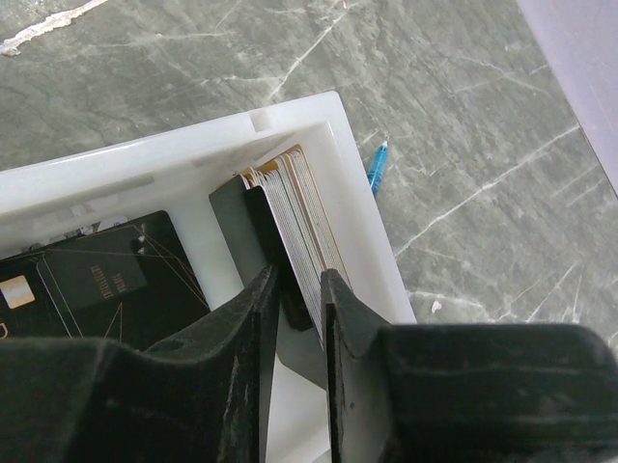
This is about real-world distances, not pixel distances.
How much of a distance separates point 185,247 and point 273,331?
0.236 ft

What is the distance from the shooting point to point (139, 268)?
168mm

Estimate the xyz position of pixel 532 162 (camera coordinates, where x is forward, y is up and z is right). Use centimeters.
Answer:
(32.8, 5.8, 18.8)

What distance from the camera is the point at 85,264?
6.19 inches

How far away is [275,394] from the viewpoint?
20.5cm

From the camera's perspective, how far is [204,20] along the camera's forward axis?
0.663 ft

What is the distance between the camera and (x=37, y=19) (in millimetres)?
167

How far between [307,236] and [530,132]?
0.908ft

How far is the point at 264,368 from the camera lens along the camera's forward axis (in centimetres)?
11.9

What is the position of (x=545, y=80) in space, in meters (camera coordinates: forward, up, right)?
(0.345, 0.136, 0.210)

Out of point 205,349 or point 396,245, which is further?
point 396,245

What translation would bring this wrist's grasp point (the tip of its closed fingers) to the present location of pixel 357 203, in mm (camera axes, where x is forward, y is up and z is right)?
(-1, 27, 19)

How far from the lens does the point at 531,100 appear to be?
0.33m

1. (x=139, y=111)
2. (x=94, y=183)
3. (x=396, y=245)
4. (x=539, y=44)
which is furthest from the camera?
(x=539, y=44)

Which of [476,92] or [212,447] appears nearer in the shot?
[212,447]

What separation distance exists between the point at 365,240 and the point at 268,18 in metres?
0.15

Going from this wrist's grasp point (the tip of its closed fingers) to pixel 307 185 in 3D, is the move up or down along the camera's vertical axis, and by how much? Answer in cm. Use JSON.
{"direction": "up", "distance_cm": 3.4}

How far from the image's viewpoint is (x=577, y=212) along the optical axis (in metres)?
0.36

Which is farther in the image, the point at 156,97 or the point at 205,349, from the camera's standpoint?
the point at 156,97

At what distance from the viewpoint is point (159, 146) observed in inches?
4.50

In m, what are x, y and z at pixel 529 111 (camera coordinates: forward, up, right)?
(0.331, 0.103, 0.188)

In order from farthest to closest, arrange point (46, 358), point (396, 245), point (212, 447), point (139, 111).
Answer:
point (396, 245), point (139, 111), point (212, 447), point (46, 358)

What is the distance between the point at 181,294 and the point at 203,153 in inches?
3.27

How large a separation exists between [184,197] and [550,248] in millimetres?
310

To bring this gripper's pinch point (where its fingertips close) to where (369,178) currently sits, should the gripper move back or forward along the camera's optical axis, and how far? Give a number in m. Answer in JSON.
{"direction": "forward", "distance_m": 0.095}

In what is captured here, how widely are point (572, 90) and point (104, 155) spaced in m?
0.42

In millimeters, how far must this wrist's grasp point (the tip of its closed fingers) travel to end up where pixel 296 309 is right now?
17
